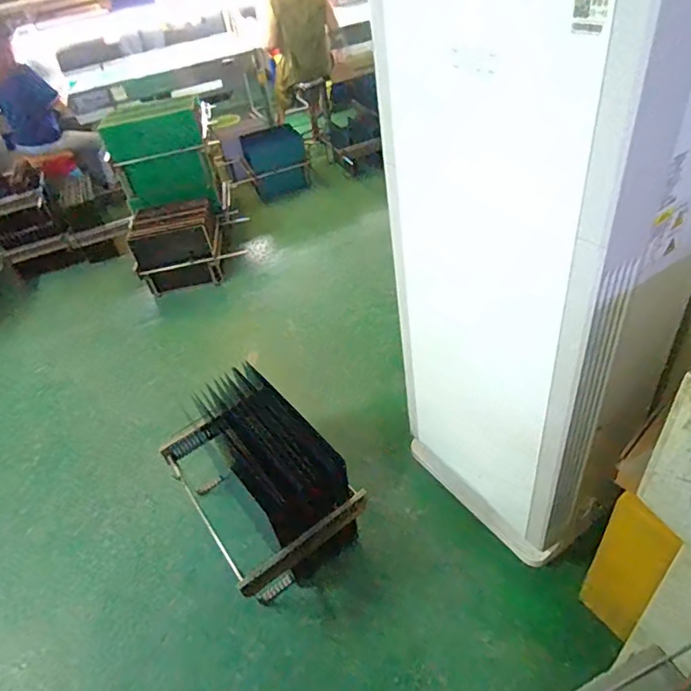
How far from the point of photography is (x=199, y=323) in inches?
105.13

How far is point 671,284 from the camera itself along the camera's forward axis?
1.108 m

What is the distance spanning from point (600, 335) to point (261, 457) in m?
1.117

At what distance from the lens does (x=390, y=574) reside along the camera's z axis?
5.144 feet

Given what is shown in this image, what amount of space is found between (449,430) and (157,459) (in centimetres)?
110.0

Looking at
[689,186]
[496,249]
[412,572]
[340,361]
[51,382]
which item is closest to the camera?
[689,186]

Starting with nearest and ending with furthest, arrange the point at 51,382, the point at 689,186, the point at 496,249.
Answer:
the point at 689,186, the point at 496,249, the point at 51,382

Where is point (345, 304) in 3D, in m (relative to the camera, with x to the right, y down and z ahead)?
(-0.002, -0.212, 2.652)

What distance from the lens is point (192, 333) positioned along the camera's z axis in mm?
2644

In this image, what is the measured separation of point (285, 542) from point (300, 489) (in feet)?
0.521

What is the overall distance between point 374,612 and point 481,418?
66.1cm

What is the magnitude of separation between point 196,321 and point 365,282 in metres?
0.912

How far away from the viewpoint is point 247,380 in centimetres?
181.4

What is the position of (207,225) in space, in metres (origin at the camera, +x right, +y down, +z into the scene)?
(-0.734, -0.638, 2.746)

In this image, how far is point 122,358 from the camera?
8.463 ft

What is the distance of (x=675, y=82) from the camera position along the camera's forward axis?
2.268 feet

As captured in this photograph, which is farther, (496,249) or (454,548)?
(454,548)

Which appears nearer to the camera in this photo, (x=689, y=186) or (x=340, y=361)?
(x=689, y=186)

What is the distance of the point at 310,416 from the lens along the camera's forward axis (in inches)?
82.23

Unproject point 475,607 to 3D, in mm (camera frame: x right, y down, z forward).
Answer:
(374, 755, 1485)

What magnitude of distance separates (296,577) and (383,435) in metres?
0.603

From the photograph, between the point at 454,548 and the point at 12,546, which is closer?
the point at 454,548

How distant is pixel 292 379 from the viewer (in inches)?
87.90
